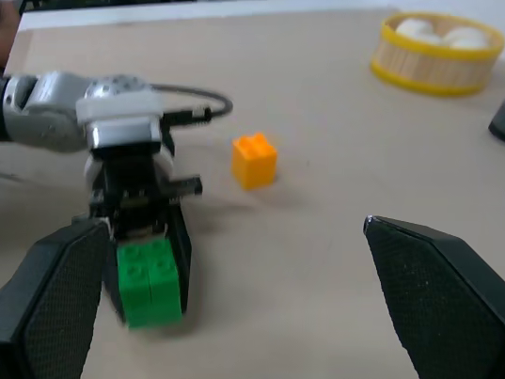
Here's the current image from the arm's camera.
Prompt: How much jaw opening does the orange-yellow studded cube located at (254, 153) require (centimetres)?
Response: 3.9

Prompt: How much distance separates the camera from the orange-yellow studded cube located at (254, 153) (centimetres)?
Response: 33.1

